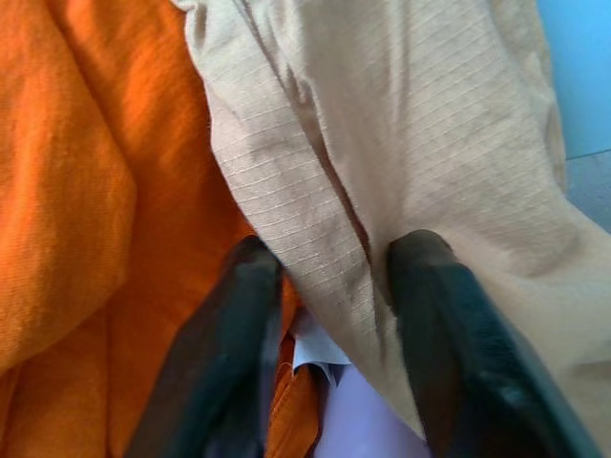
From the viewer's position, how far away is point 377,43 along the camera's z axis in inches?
3.78

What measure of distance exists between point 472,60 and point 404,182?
0.116ft

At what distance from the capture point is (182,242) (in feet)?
0.33

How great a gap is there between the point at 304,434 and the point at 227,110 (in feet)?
0.38

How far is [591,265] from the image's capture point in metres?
0.10

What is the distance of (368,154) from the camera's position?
0.319ft

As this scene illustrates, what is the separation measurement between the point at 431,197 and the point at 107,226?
3.06 inches

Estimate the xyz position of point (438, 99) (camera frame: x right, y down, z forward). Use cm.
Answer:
(3.4, -3.2, 9.9)

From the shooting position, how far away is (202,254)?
105 millimetres

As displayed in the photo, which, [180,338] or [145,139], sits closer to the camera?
[180,338]

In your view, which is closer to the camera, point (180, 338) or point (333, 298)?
point (180, 338)

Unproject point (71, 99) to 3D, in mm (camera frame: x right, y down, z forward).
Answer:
(-49, -27, 81)

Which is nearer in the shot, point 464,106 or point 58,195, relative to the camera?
point 58,195

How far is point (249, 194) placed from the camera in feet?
0.27

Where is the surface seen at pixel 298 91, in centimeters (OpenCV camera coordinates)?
(-0.2, -2.9, 8.3)

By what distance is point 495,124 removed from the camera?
0.10 meters

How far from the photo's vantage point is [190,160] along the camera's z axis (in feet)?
0.31

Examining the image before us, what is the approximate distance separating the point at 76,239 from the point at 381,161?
2.81 inches

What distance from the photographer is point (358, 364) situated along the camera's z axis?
0.313 feet

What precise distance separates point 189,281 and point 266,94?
54mm

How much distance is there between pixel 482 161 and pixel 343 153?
3.9cm
